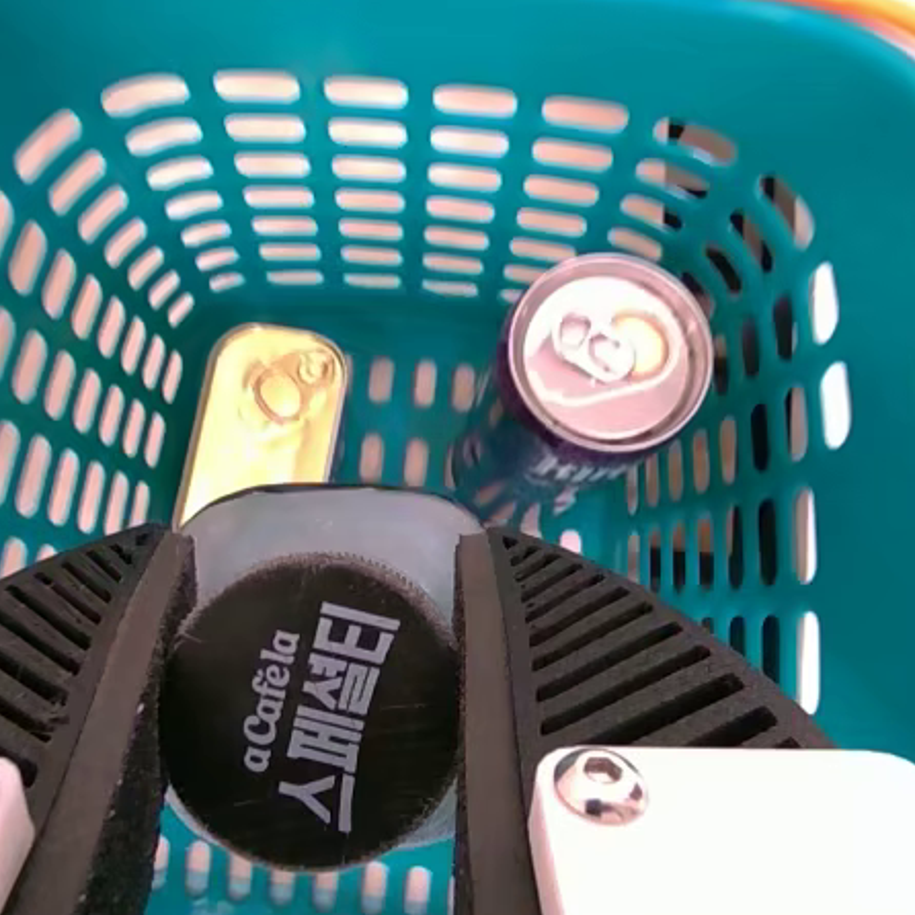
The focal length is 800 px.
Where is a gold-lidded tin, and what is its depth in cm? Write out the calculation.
Pixel: (273, 382)
Opposite edges: (198, 417), (334, 449)
Apparent size = sqrt((334 - 198)^2 + (449 - 417)^2) = 140 px
Real size ≈ 5.5 cm
Depth = focal length * real size / apparent size = 800 * 5.5 / 140 = 31.4 cm
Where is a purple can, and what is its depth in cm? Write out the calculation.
Pixel: (602, 368)
Opposite edges: (495, 359), (672, 436)
Apparent size = sqrt((672 - 495)^2 + (436 - 359)^2) = 193 px
Real size ≈ 5.0 cm
Depth = focal length * real size / apparent size = 800 * 5.0 / 193 = 20.7 cm
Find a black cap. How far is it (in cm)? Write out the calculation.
Pixel: (310, 682)
Opposite edges: (309, 557), (309, 866)
Apparent size = 866 - 557 = 309 px
Real size ≈ 4.0 cm
Depth = focal length * real size / apparent size = 800 * 4.0 / 309 = 10.4 cm
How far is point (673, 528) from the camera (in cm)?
28.8
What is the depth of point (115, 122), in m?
0.249
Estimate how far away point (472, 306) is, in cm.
35.5
